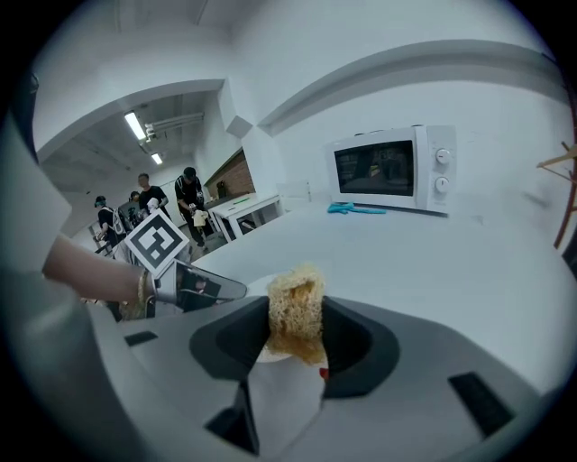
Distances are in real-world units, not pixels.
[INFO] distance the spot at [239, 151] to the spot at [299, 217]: 1.925 m
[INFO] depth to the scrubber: 0.070 m
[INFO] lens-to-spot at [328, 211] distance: 0.506 m
